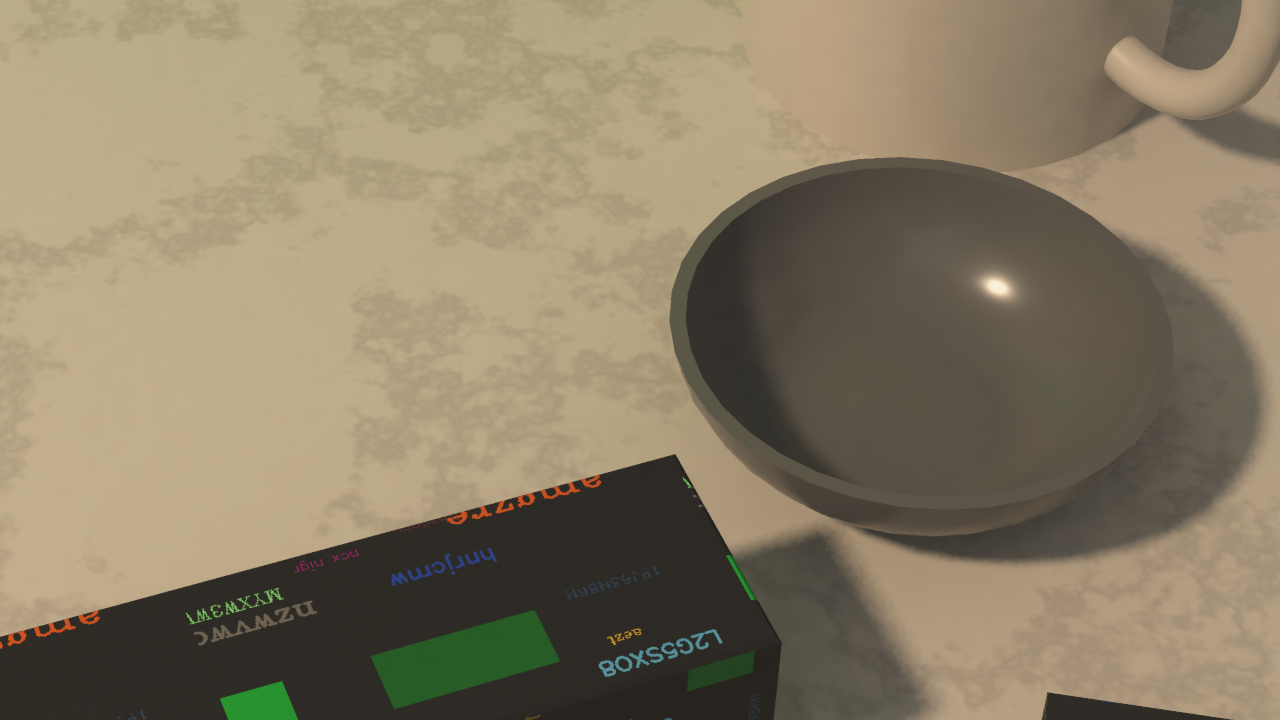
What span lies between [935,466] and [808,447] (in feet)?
0.078

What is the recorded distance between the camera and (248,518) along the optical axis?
1.897 ft

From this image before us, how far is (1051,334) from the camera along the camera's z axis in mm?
607

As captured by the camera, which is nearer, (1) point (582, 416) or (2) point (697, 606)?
(2) point (697, 606)

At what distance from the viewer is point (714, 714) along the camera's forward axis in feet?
1.699

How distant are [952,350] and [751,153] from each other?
0.235ft

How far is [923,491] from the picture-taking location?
58.4 centimetres

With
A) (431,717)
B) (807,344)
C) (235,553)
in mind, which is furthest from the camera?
(807,344)

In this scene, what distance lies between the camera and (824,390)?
23.68 inches

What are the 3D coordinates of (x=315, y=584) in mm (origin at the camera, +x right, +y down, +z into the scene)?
(-53, 37, 516)

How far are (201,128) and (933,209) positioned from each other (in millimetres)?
154

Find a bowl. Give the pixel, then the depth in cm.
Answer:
(920, 344), 61.1 cm

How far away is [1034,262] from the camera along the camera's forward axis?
24.07 inches

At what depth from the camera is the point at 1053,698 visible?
533 millimetres

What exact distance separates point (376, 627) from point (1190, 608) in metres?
0.155

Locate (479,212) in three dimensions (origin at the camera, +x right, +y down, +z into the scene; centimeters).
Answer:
(-3.3, -3.0, 64.0)

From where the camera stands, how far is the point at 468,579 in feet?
1.698

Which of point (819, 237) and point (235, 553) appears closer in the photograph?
point (235, 553)
